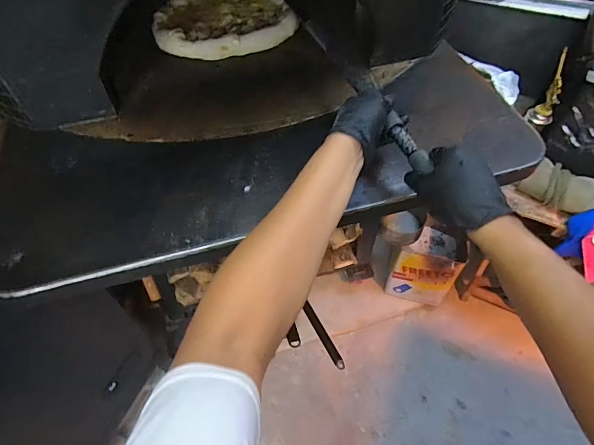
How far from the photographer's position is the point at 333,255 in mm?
1371

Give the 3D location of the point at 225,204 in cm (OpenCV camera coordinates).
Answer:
(-9.9, -2.5, 52.6)

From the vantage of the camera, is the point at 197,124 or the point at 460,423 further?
the point at 460,423

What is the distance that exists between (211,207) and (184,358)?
0.819 ft

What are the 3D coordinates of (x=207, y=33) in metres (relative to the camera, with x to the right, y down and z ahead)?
(-0.183, -0.387, 0.771)

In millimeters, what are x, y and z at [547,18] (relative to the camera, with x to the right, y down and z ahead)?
(799, -652, 1223)

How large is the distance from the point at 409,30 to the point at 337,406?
49.68 inches

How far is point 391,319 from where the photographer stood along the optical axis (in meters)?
1.58

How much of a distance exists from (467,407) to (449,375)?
113mm

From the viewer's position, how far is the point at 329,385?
4.773 feet

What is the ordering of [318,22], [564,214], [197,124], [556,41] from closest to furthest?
[197,124]
[318,22]
[564,214]
[556,41]

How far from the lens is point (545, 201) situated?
1082 millimetres

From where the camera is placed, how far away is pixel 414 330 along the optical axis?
1.51 m

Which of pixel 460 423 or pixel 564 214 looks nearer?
pixel 564 214

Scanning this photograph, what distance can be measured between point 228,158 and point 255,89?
0.17 meters

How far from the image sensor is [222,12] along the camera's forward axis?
2.677ft

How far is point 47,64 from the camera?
55.0 centimetres

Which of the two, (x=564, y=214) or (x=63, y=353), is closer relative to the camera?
(x=63, y=353)

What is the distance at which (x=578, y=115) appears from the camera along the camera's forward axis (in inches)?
40.36

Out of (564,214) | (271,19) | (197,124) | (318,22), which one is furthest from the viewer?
(564,214)

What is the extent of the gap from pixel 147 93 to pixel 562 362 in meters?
0.69

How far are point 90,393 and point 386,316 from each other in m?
1.09

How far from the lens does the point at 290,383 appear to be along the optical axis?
144.1cm
